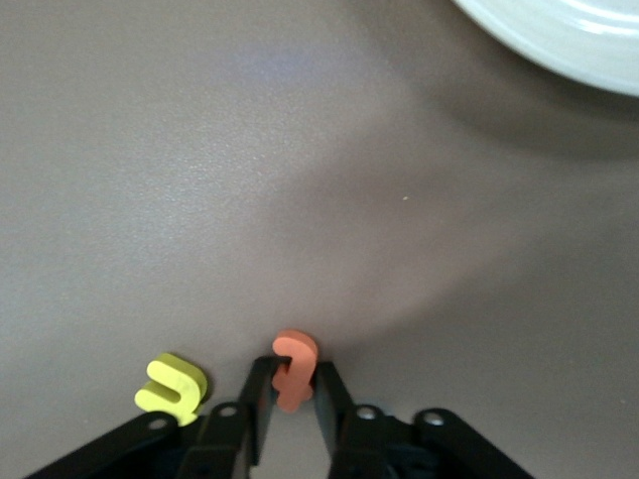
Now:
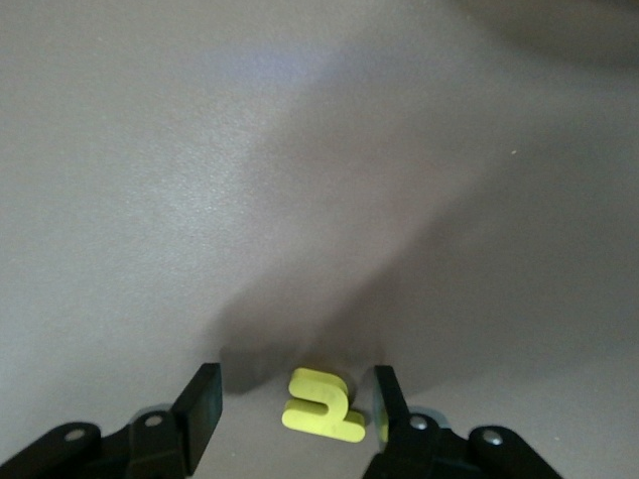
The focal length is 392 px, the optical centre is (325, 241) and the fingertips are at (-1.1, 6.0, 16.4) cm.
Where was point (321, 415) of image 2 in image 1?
[173, 402]
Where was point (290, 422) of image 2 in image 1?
[144, 402]
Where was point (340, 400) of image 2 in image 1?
[192, 391]
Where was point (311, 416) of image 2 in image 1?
[165, 401]
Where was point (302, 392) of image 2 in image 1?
[160, 377]
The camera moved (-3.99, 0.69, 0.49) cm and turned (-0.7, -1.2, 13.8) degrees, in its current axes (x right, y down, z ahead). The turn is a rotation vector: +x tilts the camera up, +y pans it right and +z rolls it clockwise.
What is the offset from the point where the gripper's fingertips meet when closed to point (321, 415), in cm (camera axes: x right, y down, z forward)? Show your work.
In image 1: (173, 402)
Lens distortion: small
With the camera's turn undone = (173, 402) rotated by (0.7, 1.2, -13.8) degrees = (225, 426)
Shift in x = 225 − 321 = -96 px
Pixels from centre = 225 − 325 = -100 px
Depth = (focal length × move right − pixels from centre × move ahead) / shift = (392 × (-3.99) − (-100) × 0.49) / (-96) = (-1564.08 − (-49)) / (-96) = -1515.08 / (-96) = 15.8 cm
Right of the camera = (x − centre x) × depth / focal length = (321 − 325) × 15.8 / 392 = -0.2 cm
Down from the camera = (y − centre y) × depth / focal length = (415 − 241) × 15.8 / 392 = 7.0 cm
From the fingertips = (right, down, depth) − fingertips = (-0.2, 7.0, 15.8) − (-1.1, 6.0, 16.4) = (0.9, 1.0, -0.6) cm
Would the fingertips close on that exact spot? yes
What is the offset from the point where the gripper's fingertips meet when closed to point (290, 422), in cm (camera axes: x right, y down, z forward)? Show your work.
In image 1: (144, 402)
Lens distortion: small
With the camera's turn undone = (144, 402) rotated by (0.7, 1.2, -13.8) degrees = (197, 432)
Shift in x = 197 − 290 = -93 px
Pixels from centre = 197 − 325 = -128 px
Depth = (focal length × move right − pixels from centre × move ahead) / shift = (392 × (-3.99) − (-128) × 0.49) / (-93) = (-1564.08 − (-62.72)) / (-93) = -1501.36 / (-93) = 16.1 cm
Right of the camera = (x − centre x) × depth / focal length = (290 − 325) × 16.1 / 392 = -1.4 cm
Down from the camera = (y − centre y) × depth / focal length = (422 − 241) × 16.1 / 392 = 7.4 cm
From the fingertips = (right, down, depth) − fingertips = (-1.4, 7.4, 16.1) − (-1.1, 6.0, 16.4) = (-0.3, 1.4, -0.3) cm
Would the fingertips close on that exact spot? maybe
